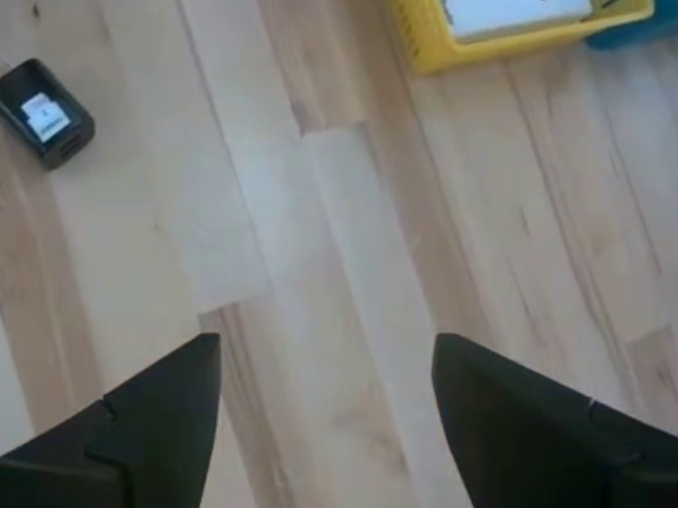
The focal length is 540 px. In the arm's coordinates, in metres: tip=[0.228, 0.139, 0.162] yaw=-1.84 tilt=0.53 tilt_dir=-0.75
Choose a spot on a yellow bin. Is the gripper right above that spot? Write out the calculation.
Yellow bin: pixel (622, 0)
Going straight down, the gripper lands at: (207, 330)
Gap right in the image ~ 0.249 m
Gap up in the image ~ 0.203 m
Image right, in the arm's axes = (cos(yaw), sin(yaw)) = (cos(-1.84), sin(-1.84)) = (-0.266, -0.964)
Image up, in the arm's axes = (-sin(yaw), cos(yaw)) = (0.964, -0.266)
Move = gap right * image right + gap up * image up = 0.249 * (-0.266, -0.964) + 0.203 * (0.964, -0.266) = (0.129, -0.294) m
New position = tip + move = (0.228, 0.139) + (0.129, -0.294) = (0.357, -0.155) m
Length of the move = sqrt(0.129**2 + (-0.294)**2) = 0.321 m
Lined up (within 0.02 m)? 0.321 >= 0.02, so no
